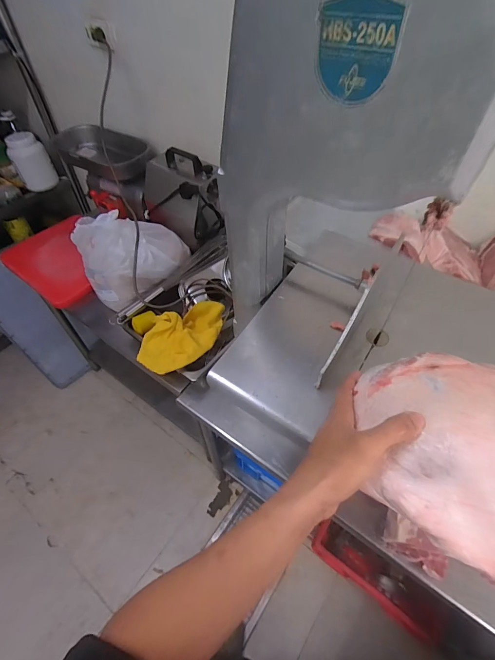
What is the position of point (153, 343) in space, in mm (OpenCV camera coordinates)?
(-258, 38, 903)

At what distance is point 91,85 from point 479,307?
6.341 ft

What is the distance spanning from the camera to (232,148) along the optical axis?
1.280 ft

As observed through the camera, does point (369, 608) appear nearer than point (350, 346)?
No

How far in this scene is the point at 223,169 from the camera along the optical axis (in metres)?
0.421

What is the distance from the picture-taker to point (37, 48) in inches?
56.05

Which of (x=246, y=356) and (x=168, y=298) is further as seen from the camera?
(x=168, y=298)

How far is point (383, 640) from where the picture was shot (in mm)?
1166

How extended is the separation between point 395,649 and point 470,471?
138.5 cm

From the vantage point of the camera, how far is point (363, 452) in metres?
0.272

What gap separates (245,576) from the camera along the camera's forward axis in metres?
0.283

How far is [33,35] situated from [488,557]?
211.3cm

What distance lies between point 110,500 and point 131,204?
133.4 cm

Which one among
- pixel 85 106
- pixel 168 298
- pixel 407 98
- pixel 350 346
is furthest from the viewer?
pixel 85 106

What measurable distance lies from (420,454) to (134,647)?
0.973 ft

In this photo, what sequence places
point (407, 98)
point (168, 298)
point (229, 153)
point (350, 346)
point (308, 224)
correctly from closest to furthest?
1. point (407, 98)
2. point (229, 153)
3. point (350, 346)
4. point (308, 224)
5. point (168, 298)

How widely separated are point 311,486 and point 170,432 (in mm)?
1577

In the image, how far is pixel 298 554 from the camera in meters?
1.340

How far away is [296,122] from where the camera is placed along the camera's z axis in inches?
12.68

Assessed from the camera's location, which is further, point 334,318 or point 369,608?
point 369,608

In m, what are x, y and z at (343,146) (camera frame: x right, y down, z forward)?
(0.091, -0.174, 0.311)

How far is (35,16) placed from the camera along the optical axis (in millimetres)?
1347

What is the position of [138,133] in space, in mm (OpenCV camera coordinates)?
(-423, -759, 1269)
